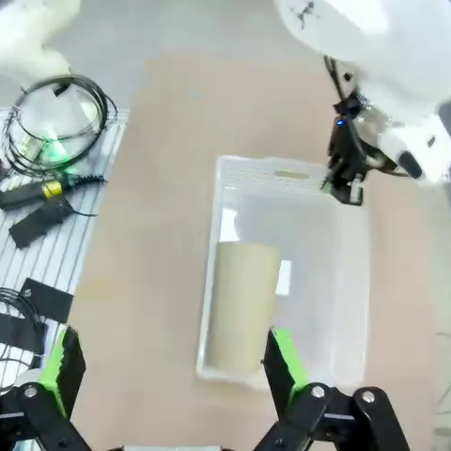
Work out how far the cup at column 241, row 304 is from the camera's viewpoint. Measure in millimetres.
roughly 389 millimetres
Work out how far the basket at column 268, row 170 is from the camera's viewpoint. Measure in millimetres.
roughly 447 millimetres
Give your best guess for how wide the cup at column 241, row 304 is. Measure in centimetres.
roughly 7.5 centimetres
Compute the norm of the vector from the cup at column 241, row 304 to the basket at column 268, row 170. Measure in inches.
roughly 7.3 inches
